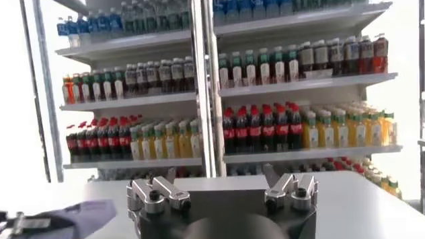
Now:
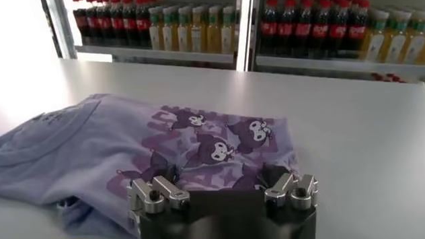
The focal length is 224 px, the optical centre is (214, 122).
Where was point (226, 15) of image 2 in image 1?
[193, 127]
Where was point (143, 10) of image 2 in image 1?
[125, 129]
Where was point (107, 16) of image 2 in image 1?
[94, 137]
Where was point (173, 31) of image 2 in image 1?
[150, 144]
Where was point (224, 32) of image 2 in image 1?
[193, 140]
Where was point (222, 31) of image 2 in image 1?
[191, 139]
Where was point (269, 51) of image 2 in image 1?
[232, 151]
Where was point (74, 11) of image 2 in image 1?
[66, 137]
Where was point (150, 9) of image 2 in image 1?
[131, 128]
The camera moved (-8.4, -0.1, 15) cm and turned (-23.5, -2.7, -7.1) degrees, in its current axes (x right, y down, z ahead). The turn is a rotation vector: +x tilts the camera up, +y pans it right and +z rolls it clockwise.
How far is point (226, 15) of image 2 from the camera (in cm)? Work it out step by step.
Same point in image 1: (193, 127)
Lens distortion: small
Without the rotation = (193, 127) rotated by (23.5, 2.7, 7.1) degrees = (208, 29)
Disparity in x = 208 - 226 = -18 px
Pixels from centre = 208 - 214 = -6 px
Depth = (focal length * move right - pixels from centre * move ahead) / disparity = (224 * (-8.4) - (-6) * 15) / (-18) = (-1881.6 - (-90)) / (-18) = -1791.6 / (-18) = 99.5 cm
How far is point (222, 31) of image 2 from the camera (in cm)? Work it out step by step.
Same point in image 1: (191, 139)
Lens distortion: small
Without the rotation = (191, 139) rotated by (23.5, 2.7, 7.1) degrees = (205, 42)
Disparity in x = 205 - 222 = -17 px
Pixels from centre = 205 - 214 = -9 px
Depth = (focal length * move right - pixels from centre * move ahead) / disparity = (224 * (-8.4) - (-9) * 15) / (-17) = (-1881.6 - (-135)) / (-17) = -1746.6 / (-17) = 102.7 cm
